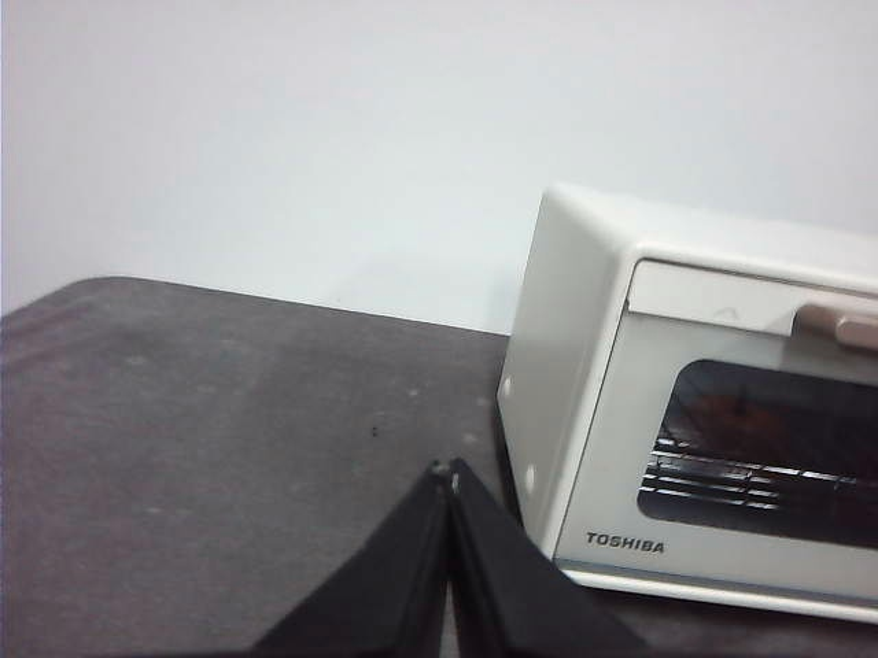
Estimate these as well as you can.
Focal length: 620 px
the beige handle lateral displacement (mm; count right as positive) = +162
end effector to the beige handle axial (mm) = 119
